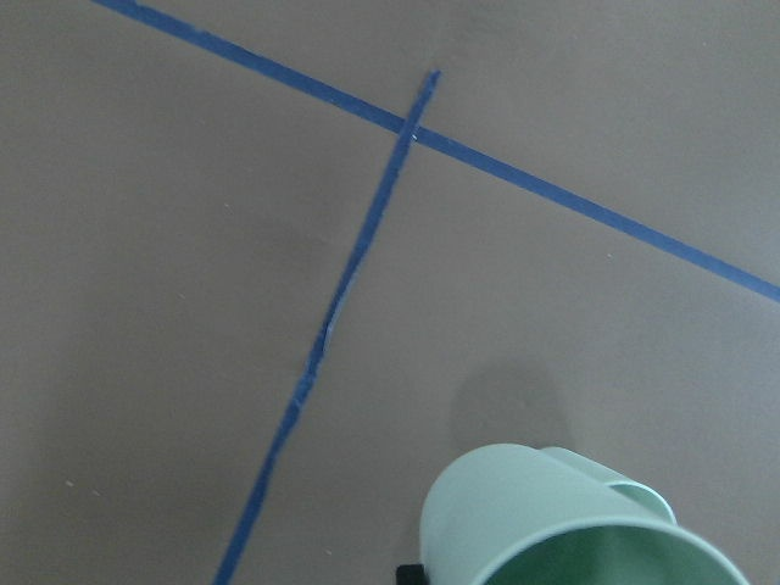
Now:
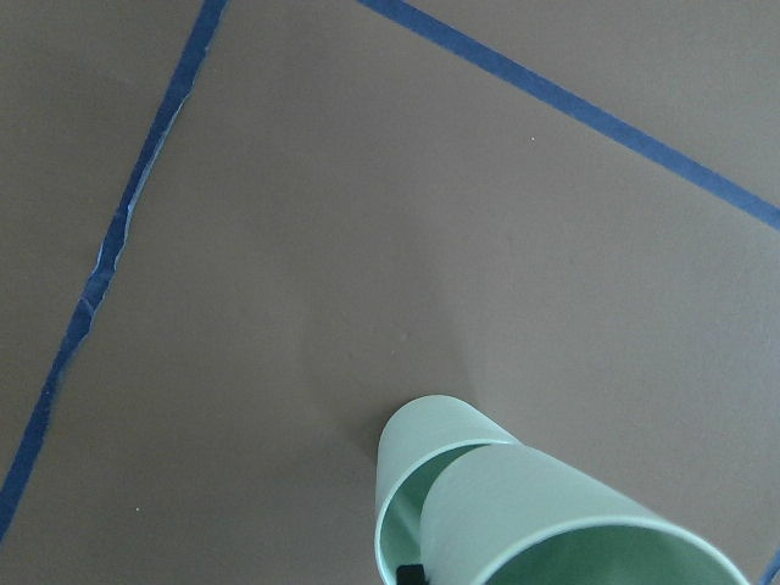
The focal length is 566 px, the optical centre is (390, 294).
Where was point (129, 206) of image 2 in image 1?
[328, 328]
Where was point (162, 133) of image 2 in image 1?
[350, 273]
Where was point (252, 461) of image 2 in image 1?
[416, 508]
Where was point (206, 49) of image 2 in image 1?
[380, 211]
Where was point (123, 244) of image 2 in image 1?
[323, 355]
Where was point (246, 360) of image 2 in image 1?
[411, 432]
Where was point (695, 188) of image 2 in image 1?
[723, 281]
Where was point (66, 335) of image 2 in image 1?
[281, 425]
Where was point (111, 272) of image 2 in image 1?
[314, 376]
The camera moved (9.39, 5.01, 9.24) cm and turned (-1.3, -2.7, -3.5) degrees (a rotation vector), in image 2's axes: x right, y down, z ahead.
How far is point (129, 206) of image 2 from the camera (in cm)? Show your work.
Same point in image 1: (328, 328)
Lens distortion: small
With the camera's turn undone = (328, 328) rotated by (1.3, 2.7, 3.5) degrees = (353, 312)
Parallax in x = 353 - 129 = 224 px
Pixels from centre = 353 - 390 = -37 px
Depth = (focal length * move right - pixels from centre * move ahead) / parallax = (566 * 9.39 - (-37) * 9.24) / 224 = (5314.74 - (-341.88)) / 224 = 5656.62 / 224 = 25.3 cm
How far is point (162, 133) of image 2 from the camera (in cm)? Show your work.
Same point in image 1: (350, 273)
Lens distortion: small
With the camera's turn undone = (350, 273) rotated by (1.3, 2.7, 3.5) degrees = (378, 259)
Parallax in x = 378 - 162 = 216 px
Pixels from centre = 378 - 390 = -12 px
Depth = (focal length * move right - pixels from centre * move ahead) / parallax = (566 * 9.39 - (-12) * 9.24) / 216 = (5314.74 - (-110.88)) / 216 = 5425.62 / 216 = 25.1 cm
